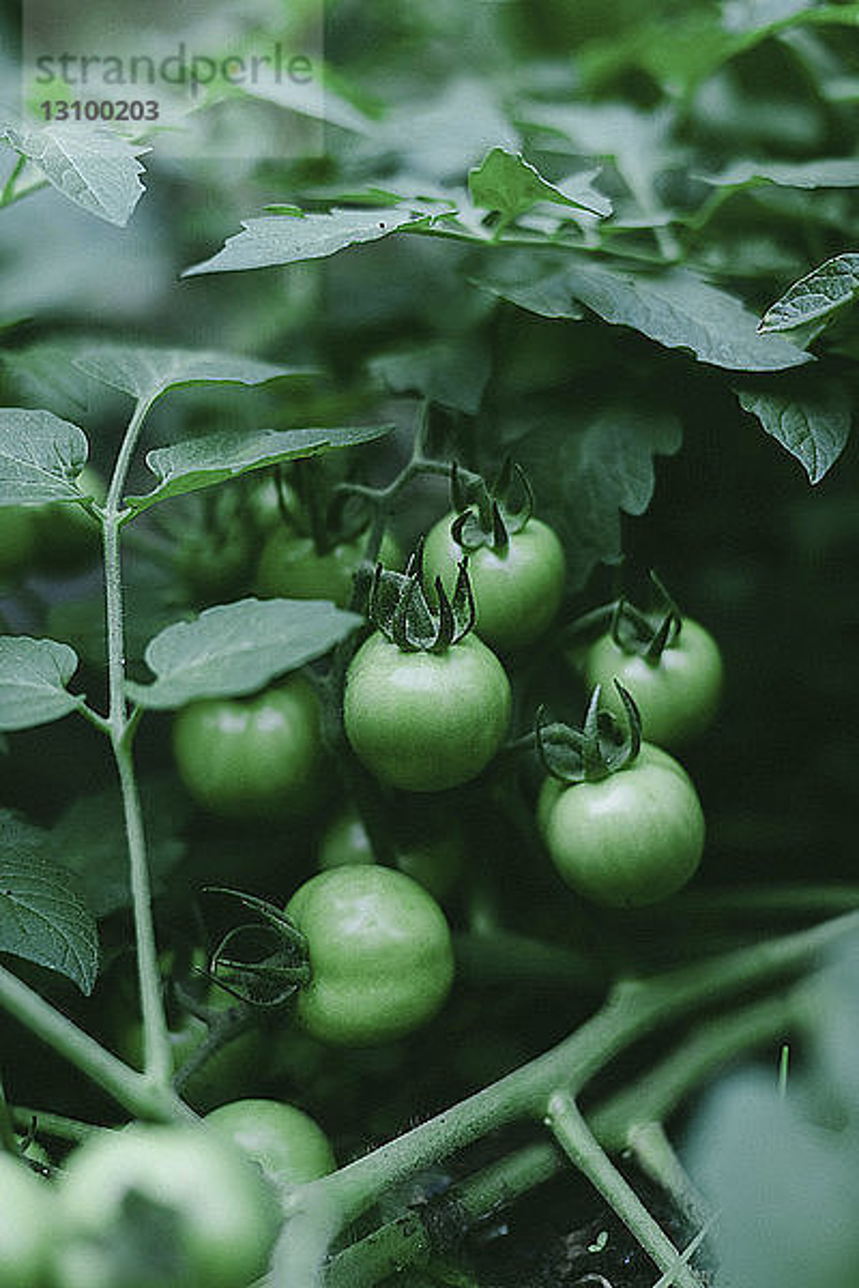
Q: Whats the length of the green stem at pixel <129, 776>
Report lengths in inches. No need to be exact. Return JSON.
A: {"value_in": 5}
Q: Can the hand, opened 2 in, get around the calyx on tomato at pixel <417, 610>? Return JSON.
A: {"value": true}
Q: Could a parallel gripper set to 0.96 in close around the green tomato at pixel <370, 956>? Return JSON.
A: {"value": false}
